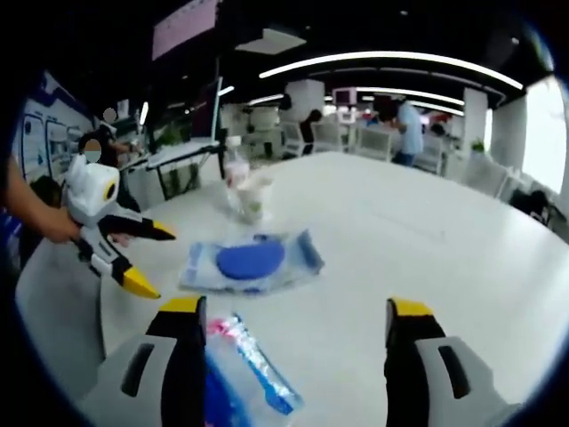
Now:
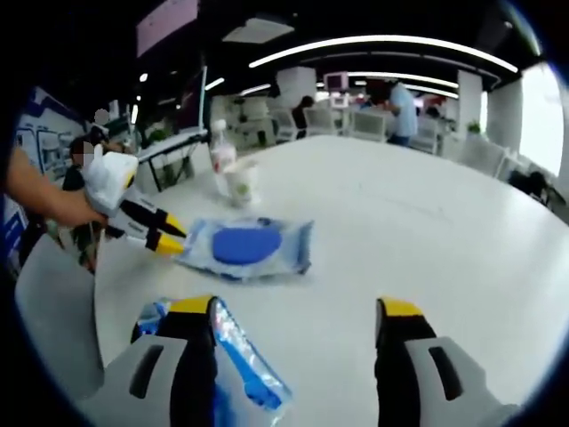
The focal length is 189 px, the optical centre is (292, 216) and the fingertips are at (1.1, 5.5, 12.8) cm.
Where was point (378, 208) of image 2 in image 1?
[382, 229]
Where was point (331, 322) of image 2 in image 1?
[336, 333]
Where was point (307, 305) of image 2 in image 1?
[314, 317]
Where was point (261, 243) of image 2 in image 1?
[271, 258]
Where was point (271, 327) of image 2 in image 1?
[282, 339]
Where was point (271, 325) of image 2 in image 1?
[282, 336]
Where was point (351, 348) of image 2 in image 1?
[359, 358]
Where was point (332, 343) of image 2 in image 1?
[338, 353]
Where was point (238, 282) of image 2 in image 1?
[251, 296]
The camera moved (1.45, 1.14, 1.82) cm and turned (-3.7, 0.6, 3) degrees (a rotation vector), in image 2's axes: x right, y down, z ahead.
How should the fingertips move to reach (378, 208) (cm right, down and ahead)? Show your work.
Same point in image 1: (382, 229)
Lens distortion: small
With the camera's turn undone = (382, 229) rotated by (3.7, -0.6, -3) degrees = (380, 212)
Shift in y = 212 - 208 = 4 px, too small to triangulate
Depth ≈ 33.2 cm
Right of the camera ≈ 16.2 cm
Down from the camera ≈ -1.5 cm
Offset = (right, down, depth) - fingertips = (16.2, -1.5, 33.2) - (1.1, 5.5, 12.8) = (15.1, -7.0, 20.4) cm
Would the fingertips close on that exact spot? no
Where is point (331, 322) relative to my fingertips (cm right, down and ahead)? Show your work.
Same point in image 1: (336, 333)
Lens distortion: too large to triangulate
Depth ≈ 16.6 cm
Right of the camera ≈ 3.9 cm
Down from the camera ≈ 10.6 cm
Offset = (right, down, depth) - fingertips = (3.9, 10.6, 16.6) - (1.1, 5.5, 12.8) = (2.8, 5.1, 3.8) cm
Would the fingertips close on that exact spot? no
